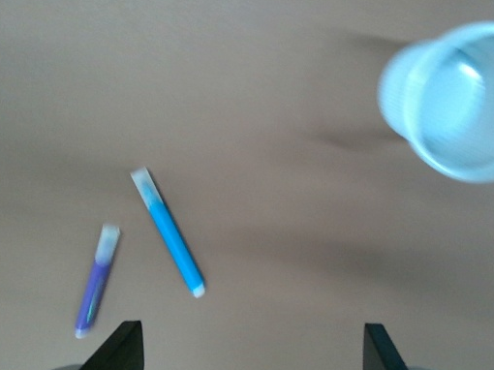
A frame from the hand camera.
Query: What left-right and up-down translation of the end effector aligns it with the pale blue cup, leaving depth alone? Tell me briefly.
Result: 0.164 m to the right and 0.121 m up, roughly.
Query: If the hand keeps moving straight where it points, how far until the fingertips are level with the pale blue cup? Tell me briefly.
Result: 0.140 m from the fingertips.
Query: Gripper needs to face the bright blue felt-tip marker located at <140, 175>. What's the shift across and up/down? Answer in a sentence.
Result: Go 0.113 m to the left and 0.058 m up.
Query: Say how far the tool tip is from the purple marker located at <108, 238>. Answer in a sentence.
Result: It measures 0.243 m.
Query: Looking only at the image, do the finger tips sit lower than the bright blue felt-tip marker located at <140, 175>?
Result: Yes.
